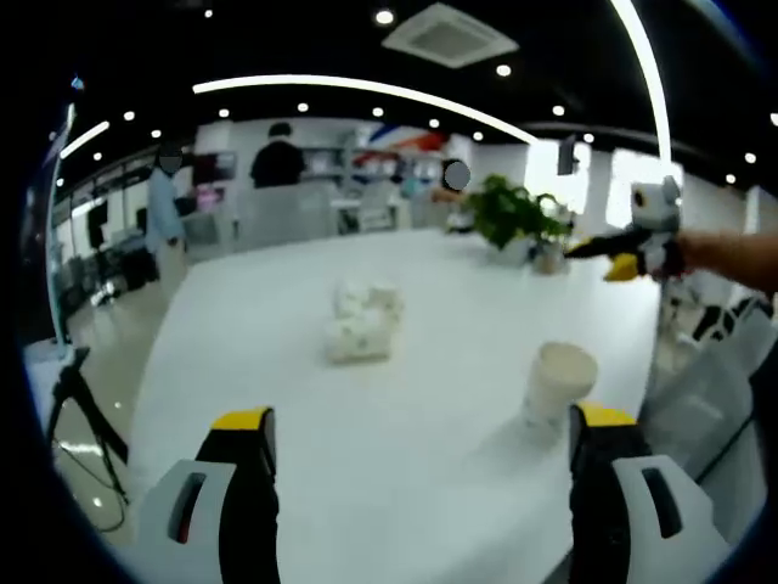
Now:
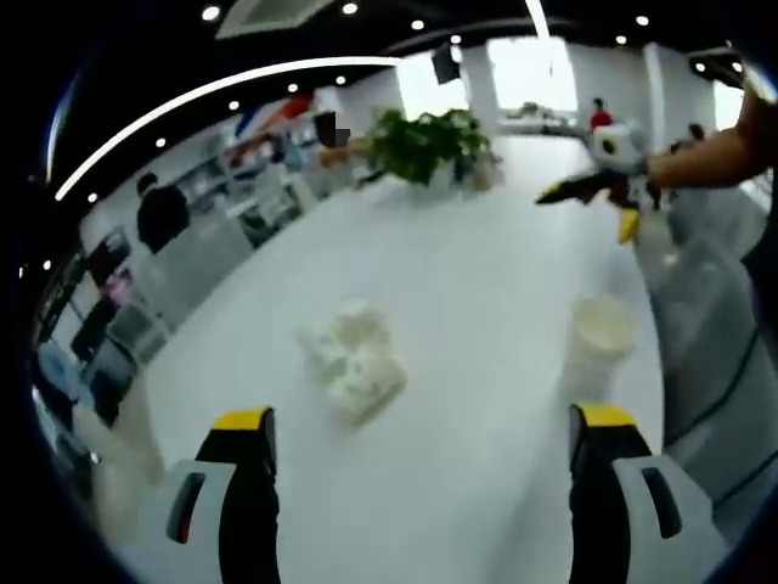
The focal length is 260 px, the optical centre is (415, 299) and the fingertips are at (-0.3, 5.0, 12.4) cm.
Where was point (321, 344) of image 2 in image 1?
[346, 298]
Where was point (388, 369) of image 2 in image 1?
[381, 336]
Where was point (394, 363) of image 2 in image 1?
[389, 333]
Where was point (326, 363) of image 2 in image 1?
[342, 310]
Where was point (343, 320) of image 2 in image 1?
[371, 291]
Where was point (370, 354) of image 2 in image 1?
[376, 318]
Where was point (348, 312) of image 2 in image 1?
[378, 285]
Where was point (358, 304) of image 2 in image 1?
[389, 285]
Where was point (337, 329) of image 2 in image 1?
[364, 296]
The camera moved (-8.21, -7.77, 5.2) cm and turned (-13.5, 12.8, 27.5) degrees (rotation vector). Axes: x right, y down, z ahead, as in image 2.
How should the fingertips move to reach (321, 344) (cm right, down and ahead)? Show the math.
Same point in image 1: (346, 298)
Lens distortion: small
With the camera's turn undone = (346, 298) rotated by (13.5, -12.8, -27.5) degrees = (272, 286)
Shift in y = 286 - 344 = -58 px
Pixels from centre = 286 - 299 = -13 px
Depth = (focal length × move down - pixels from centre × move ahead) / shift = (260 × (-7.77) - (-13) × 5.2) / (-58) = (-2020.2 - (-67.6)) / (-58) = -1952.6 / (-58) = 33.7 cm
Right of the camera ≈ -12.9 cm
Down from the camera ≈ 6.3 cm
Offset = (right, down, depth) - fingertips = (-12.9, 6.3, 33.7) - (-0.3, 5.0, 12.4) = (-12.6, 1.3, 21.3) cm
If I closed now, would that point be between the fingertips? no
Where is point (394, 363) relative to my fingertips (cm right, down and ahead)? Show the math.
Same point in image 1: (389, 333)
Lens distortion: small
With the camera's turn undone = (389, 333) rotated by (13.5, -12.8, -27.5) degrees = (335, 296)
Shift in y = 296 - 363 = -67 px
Pixels from centre = 296 - 299 = -3 px
Depth = (focal length × move down - pixels from centre × move ahead) / shift = (260 × (-7.77) - (-3) × 5.2) / (-67) = (-2020.2 - (-15.6)) / (-67) = -2004.6 / (-67) = 29.9 cm
Right of the camera ≈ -2.5 cm
Down from the camera ≈ 7.5 cm
Offset = (right, down, depth) - fingertips = (-2.5, 7.5, 29.9) - (-0.3, 5.0, 12.4) = (-2.2, 2.5, 17.5) cm
If I closed now, would that point be between the fingertips? no
